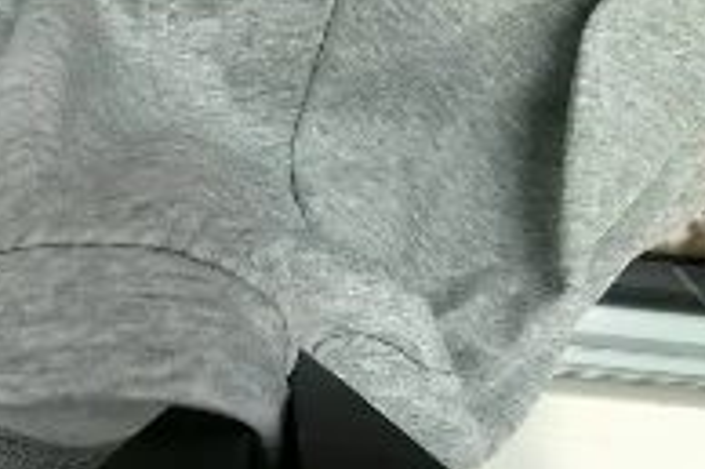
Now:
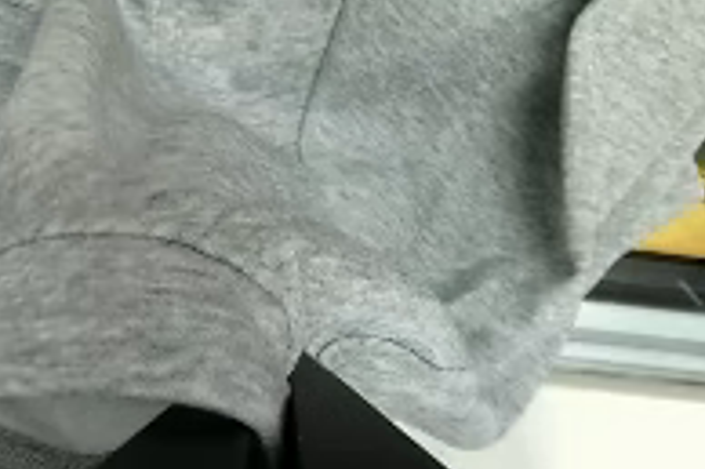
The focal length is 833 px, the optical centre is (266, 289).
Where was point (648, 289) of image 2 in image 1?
[659, 292]
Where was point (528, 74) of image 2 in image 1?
[535, 69]
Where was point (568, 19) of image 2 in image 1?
[579, 15]
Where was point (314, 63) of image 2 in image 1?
[310, 60]
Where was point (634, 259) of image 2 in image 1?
[647, 262]
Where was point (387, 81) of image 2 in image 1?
[386, 78]
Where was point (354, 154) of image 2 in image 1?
[349, 155]
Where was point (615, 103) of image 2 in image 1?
[630, 103]
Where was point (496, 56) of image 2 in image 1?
[501, 50]
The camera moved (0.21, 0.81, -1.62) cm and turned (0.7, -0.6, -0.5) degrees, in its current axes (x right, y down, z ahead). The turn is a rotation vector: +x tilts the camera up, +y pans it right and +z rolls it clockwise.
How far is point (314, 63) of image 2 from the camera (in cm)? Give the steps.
In image 1: (310, 60)
Lens distortion: small
With the camera's turn undone = (310, 60) rotated by (-0.7, 0.6, 0.5) degrees = (321, 71)
Parallax in y = 71 - 63 = 8 px, too small to triangulate
Depth ~ 30.5 cm
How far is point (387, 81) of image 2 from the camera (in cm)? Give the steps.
In image 1: (386, 78)
Lens distortion: small
With the camera's turn undone = (386, 78) rotated by (-0.7, 0.6, 0.5) degrees = (396, 90)
Parallax in x = 396 - 387 = 9 px, too small to triangulate
Depth ~ 31.0 cm
